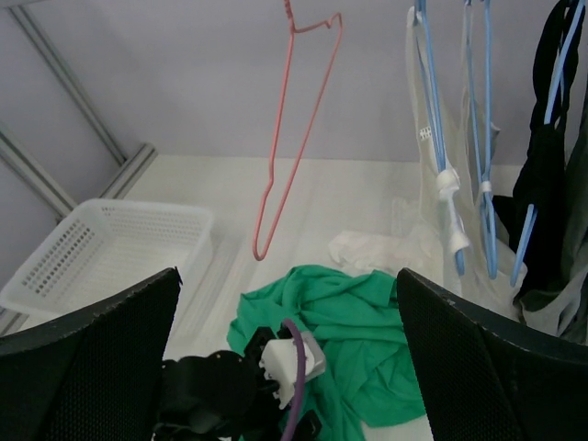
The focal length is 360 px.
Question: Which is farther away in this picture, the point at <157, 284> or the point at <126, 35>?
[a] the point at <126, 35> [b] the point at <157, 284>
Answer: a

Question: What is the distance between the camera and the point at <464, 157>?
[a] 42.2 cm [b] 16.3 cm [c] 26.2 cm
Answer: a

Question: Compare the depth of the point at <363, 44> and the point at <193, 152>; which is closer to the camera?
[a] the point at <193, 152> [b] the point at <363, 44>
Answer: b

Question: how far away is the point at <363, 44> from the point at <464, 157>
[a] 33.4 cm [b] 22.7 cm [c] 49.0 cm [d] 72.0 cm
Answer: a

Question: Report the depth difference of the point at <329, 374> with respect to the point at <561, 428>.
[a] 42.7 cm [b] 71.2 cm
Answer: a

Question: Estimate, in the real 3D scene, the distance from the point at <561, 428> to the point at <329, 374>.
[a] 17.5 cm [b] 28.4 cm [c] 46.0 cm
Answer: c

